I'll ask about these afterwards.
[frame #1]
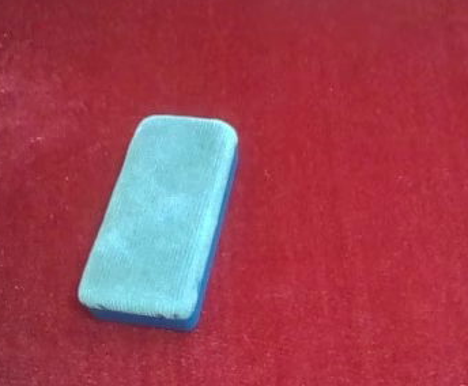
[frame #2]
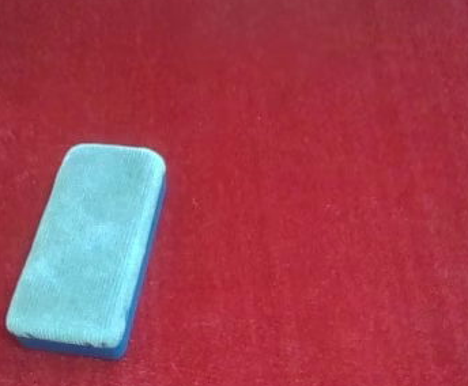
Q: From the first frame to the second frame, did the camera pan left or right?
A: right
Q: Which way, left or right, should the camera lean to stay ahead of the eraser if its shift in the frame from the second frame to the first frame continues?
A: right
